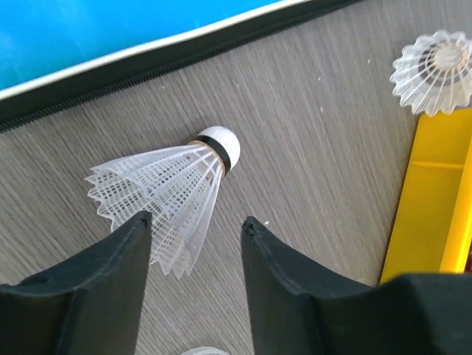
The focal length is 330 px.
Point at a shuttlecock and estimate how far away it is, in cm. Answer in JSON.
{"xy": [431, 78], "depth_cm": 27.7}
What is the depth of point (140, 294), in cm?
12.5
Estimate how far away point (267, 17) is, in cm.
18.8
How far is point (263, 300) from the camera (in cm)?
9.6
